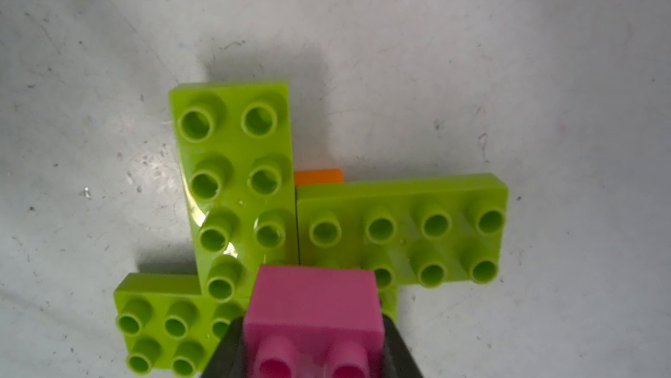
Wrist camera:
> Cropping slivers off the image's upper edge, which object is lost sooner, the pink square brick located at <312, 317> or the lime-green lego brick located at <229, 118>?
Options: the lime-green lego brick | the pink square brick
the lime-green lego brick
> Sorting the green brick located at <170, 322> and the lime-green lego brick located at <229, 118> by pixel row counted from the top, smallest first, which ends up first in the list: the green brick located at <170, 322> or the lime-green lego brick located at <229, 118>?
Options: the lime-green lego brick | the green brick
the lime-green lego brick
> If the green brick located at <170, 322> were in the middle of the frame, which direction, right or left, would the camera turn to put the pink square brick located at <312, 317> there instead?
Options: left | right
right
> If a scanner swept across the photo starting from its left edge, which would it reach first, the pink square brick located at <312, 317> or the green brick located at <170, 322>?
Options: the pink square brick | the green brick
the green brick
